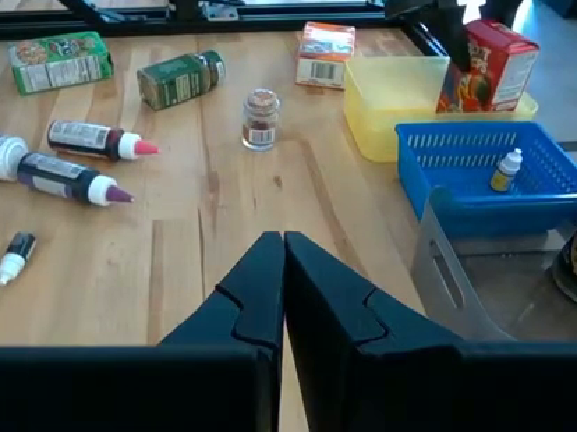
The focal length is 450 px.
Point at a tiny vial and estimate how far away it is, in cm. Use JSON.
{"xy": [261, 103], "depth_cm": 48.3}
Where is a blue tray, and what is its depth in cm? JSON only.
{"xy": [453, 152], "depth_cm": 47.1}
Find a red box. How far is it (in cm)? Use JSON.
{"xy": [484, 89], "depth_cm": 47.7}
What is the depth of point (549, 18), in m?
2.98
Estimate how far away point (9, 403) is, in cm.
3.6
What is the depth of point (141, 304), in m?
0.36
